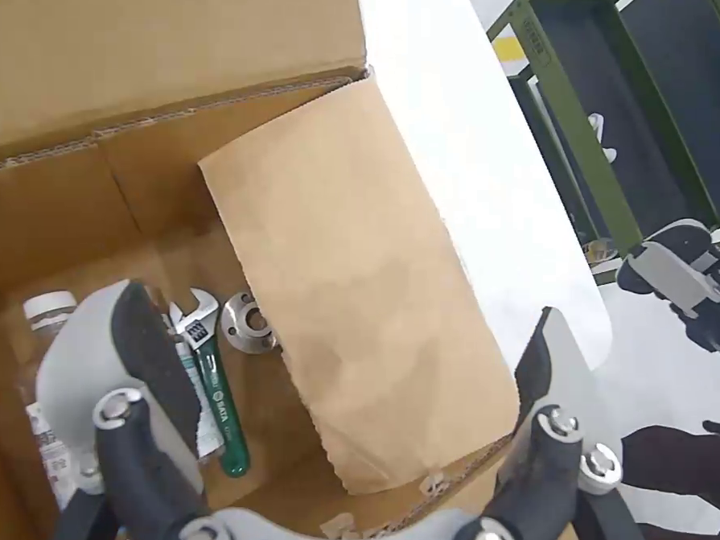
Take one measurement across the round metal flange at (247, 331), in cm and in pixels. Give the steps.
True size ≈ 5.4 cm
Opposite edges: (228, 299), (260, 353)
Size in the image = √((260 − 228)² + (353 − 299)²) = 63 px
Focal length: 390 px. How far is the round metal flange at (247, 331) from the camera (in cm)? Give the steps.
Depth = focal length × true size / size in the image = 390 × 5.4 / 63 = 33.4 cm
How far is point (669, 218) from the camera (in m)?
0.906
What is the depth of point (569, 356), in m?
0.098
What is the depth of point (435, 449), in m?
0.220
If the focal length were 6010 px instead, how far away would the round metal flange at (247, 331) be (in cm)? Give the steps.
Depth = focal length × true size / size in the image = 6010 × 5.4 / 63 = 515.1 cm
